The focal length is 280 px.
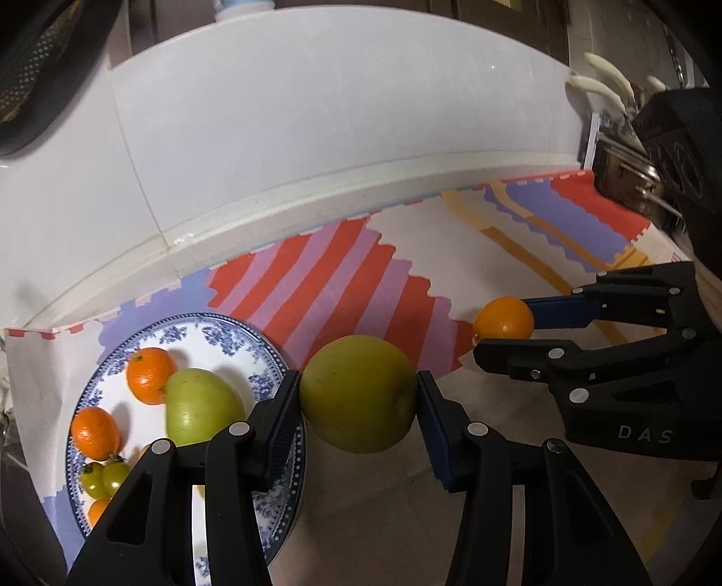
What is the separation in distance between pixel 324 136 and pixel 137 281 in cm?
24.0

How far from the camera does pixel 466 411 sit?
0.459 feet

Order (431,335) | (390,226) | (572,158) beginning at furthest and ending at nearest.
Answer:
(572,158), (390,226), (431,335)

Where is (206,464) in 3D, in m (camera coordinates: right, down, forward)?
(-0.040, 0.042, 0.056)

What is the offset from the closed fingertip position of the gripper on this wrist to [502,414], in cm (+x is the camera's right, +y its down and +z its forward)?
(8.3, 2.7, 0.4)

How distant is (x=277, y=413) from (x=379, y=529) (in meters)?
0.082

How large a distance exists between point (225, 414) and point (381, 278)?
15.6 centimetres

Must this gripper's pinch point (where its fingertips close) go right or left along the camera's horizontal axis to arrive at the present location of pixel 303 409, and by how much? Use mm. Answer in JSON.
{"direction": "left", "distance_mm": 22}

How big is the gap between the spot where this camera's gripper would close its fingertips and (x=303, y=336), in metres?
0.072

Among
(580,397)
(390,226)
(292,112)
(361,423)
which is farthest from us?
(390,226)

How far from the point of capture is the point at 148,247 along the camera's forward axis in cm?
21.9

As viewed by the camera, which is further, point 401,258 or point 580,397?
point 401,258

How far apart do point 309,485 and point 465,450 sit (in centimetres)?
8.9

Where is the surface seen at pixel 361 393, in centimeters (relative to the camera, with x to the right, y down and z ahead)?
(0.1, 3.0, 9.2)

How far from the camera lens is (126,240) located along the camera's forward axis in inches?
7.94

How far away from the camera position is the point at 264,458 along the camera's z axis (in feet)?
0.217

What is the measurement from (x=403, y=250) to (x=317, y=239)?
8.5 cm

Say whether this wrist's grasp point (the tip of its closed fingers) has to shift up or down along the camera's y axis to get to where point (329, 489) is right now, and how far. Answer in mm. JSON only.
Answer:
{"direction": "down", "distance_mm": 57}

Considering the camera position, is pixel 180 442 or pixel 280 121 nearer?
pixel 180 442

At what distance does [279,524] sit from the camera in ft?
0.311

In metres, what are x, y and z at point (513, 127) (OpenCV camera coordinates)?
(0.226, -0.260, 0.293)

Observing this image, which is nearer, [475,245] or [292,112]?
[292,112]

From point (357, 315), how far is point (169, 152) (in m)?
0.221

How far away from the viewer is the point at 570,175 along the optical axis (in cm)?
36.2

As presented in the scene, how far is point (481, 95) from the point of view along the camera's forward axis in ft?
0.809

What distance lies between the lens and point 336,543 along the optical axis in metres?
0.096

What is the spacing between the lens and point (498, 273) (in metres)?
0.219
